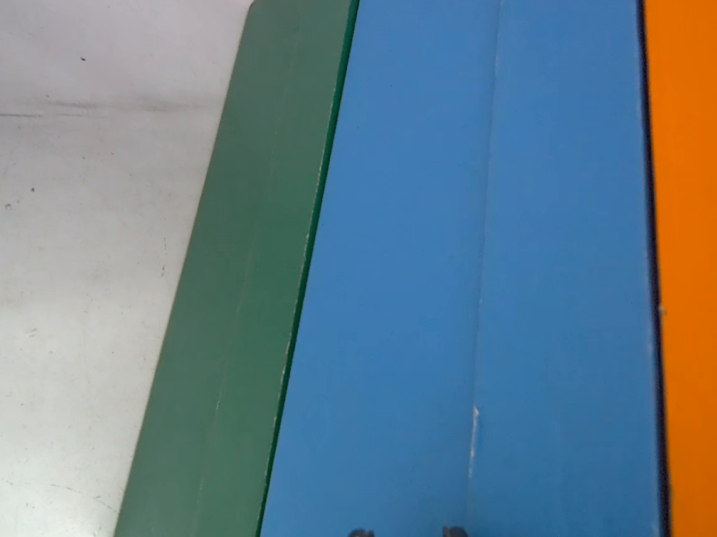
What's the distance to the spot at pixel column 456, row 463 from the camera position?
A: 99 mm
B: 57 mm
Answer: A
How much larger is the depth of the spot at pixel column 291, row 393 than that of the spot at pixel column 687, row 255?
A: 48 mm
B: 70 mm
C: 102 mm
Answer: B
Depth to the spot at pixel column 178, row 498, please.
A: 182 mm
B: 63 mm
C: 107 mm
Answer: A
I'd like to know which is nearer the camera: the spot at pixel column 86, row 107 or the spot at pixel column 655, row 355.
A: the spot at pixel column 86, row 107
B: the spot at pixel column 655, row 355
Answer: B
